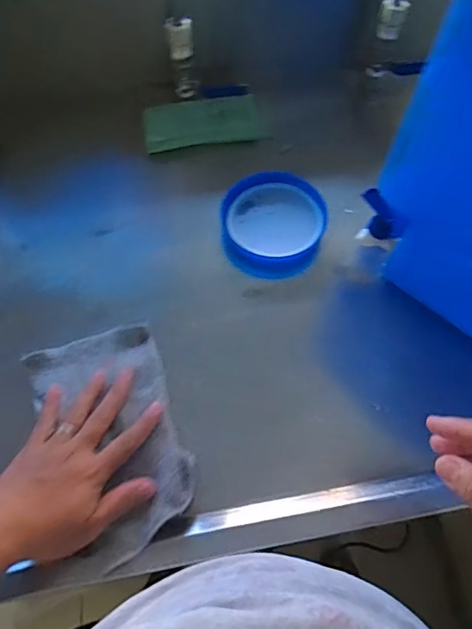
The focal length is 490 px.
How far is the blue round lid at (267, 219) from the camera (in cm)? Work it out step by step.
Edges: (220, 225), (327, 225)
Physical span ≈ 12.8 cm
Apparent span = 327 - 220 = 107 px
Depth = focal length · physical span / apparent span = 490 · 12.8 / 107 = 58.6 cm
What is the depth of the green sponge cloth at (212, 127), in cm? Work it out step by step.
Edges: (143, 130), (260, 115)
Physical span ≈ 15.9 cm
Apparent span = √((260 - 143)² + (130 - 115)²) = 118 px
Depth = focal length · physical span / apparent span = 490 · 15.9 / 118 = 66.0 cm
